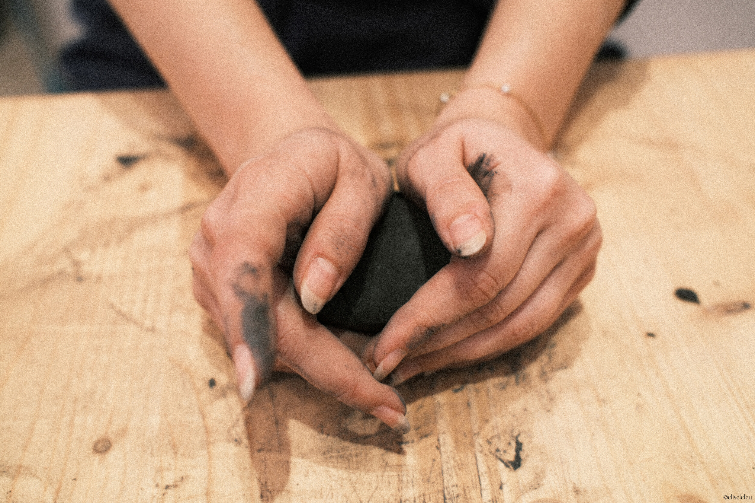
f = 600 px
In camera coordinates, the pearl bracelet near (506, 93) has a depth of 32.9cm.
